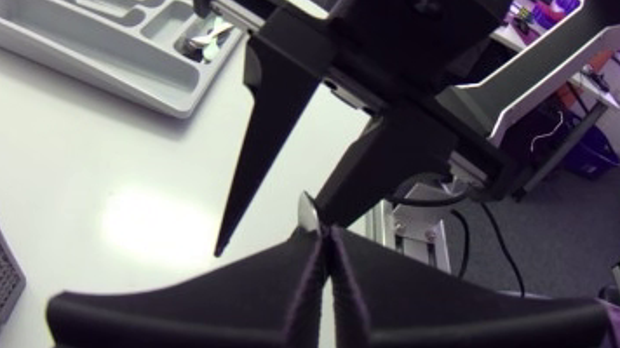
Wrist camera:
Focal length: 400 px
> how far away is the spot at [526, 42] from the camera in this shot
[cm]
About 131.3 cm.
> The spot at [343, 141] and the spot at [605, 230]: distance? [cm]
About 232.8 cm apart.
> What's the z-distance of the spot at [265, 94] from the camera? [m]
0.139 m, roughly.
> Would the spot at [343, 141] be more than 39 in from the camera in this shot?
No
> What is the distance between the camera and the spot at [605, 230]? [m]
Somewhere near 1.956 m.
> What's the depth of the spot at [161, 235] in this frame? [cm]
Somewhere near 35.2 cm.
